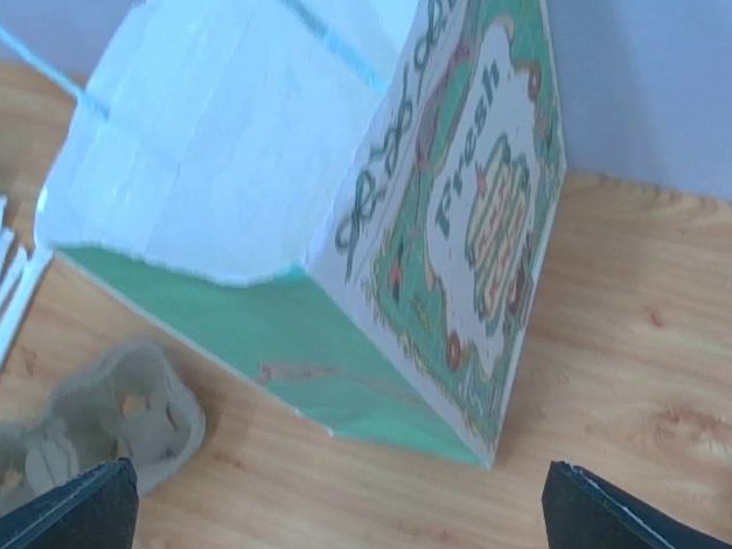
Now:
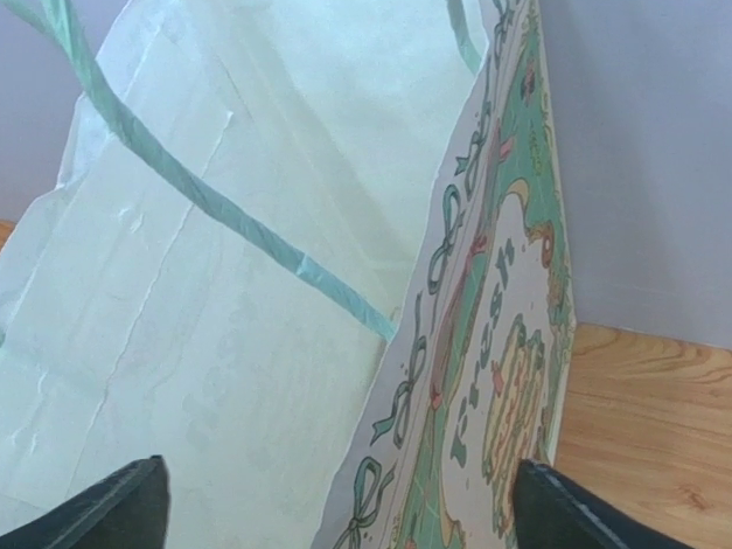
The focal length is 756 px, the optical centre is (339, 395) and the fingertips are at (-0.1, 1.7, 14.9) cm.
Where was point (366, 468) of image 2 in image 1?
[364, 178]
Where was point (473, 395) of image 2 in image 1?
[457, 182]
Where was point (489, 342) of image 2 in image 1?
[474, 145]
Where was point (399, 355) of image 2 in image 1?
[390, 105]
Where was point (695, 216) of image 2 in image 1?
[663, 63]
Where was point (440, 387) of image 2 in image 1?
[426, 154]
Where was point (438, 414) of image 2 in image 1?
[423, 176]
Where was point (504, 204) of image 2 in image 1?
[490, 31]
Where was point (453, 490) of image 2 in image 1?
[436, 250]
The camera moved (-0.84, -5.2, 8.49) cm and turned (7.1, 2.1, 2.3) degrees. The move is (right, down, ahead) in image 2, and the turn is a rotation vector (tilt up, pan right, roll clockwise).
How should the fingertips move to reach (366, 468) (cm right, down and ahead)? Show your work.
Match in image 1: (364, 178)
Lens distortion: small
Corrected for the turn = (364, 178) rotated by (-7.1, -2.1, -2.3) degrees = (329, 276)
Shift in y = 276 - 468 = -192 px
Pixels from centre = 276 - 395 = -119 px
Depth = (focal length × move down - pixels from centre × move ahead) / shift = (756 × (-5.2) - (-119) × 8.49) / (-192) = (-3931.2 - (-1010.31)) / (-192) = -2920.89 / (-192) = 15.2 cm
Right of the camera = (x - centre x) × depth / focal length = (366 - 339) × 15.2 / 756 = 0.5 cm
Down from the camera = (y - centre y) × depth / focal length = (468 - 395) × 15.2 / 756 = 1.5 cm
From the fingertips = (right, down, depth) - fingertips = (0.5, 1.5, 15.2) - (-0.1, 1.7, 14.9) = (0.6, -0.2, 0.3) cm
Is that point where the fingertips would close? yes
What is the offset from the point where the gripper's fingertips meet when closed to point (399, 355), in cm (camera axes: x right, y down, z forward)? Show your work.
Match in image 1: (390, 105)
Lens distortion: small
Corrected for the turn = (390, 105) rotated by (-7.1, -2.1, -2.3) degrees = (351, 207)
Shift in y = 207 - 355 = -148 px
Pixels from centre = 207 - 395 = -188 px
Depth = (focal length × move down - pixels from centre × move ahead) / shift = (756 × (-5.2) - (-188) × 8.49) / (-148) = (-3931.2 - (-1596.12)) / (-148) = -2335.08 / (-148) = 15.8 cm
Right of the camera = (x - centre x) × depth / focal length = (399 - 339) × 15.8 / 756 = 1.3 cm
Down from the camera = (y - centre y) × depth / focal length = (355 - 395) × 15.8 / 756 = -0.8 cm
From the fingertips = (right, down, depth) - fingertips = (1.3, -0.8, 15.8) - (-0.1, 1.7, 14.9) = (1.4, -2.5, 0.9) cm
Is that point where the fingertips would close? no
